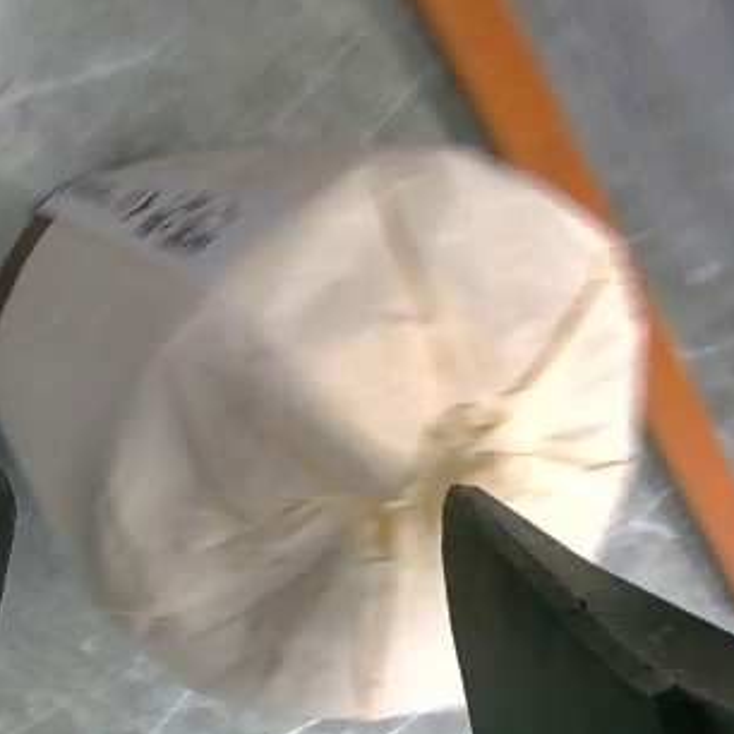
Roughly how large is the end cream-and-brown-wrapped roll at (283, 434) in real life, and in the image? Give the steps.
Real size ≈ 13.1 cm
Opposite edges: (9, 438), (635, 429)
Size in pixels = √((635 - 9)² + (438 - 429)²) = 626 px
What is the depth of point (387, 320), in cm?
14.7
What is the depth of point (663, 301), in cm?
34.2
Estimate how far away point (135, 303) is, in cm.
16.3
